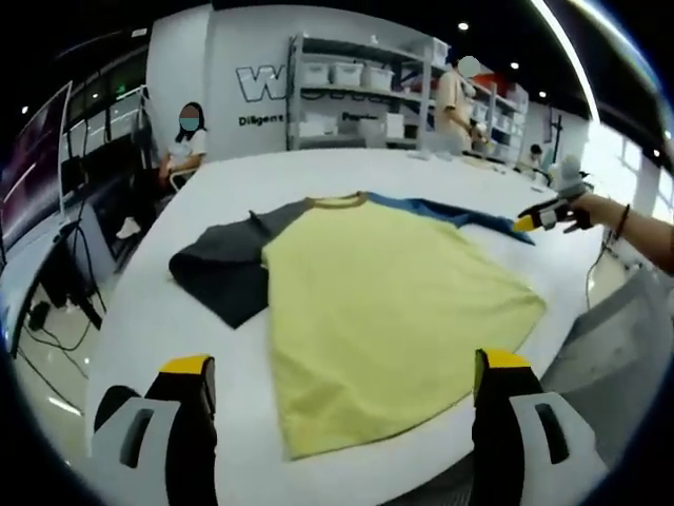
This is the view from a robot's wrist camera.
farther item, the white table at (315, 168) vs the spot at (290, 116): the spot at (290, 116)
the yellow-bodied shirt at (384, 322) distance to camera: 22 centimetres
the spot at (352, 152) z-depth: 103 centimetres
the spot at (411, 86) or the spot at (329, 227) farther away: the spot at (411, 86)
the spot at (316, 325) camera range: 21 centimetres
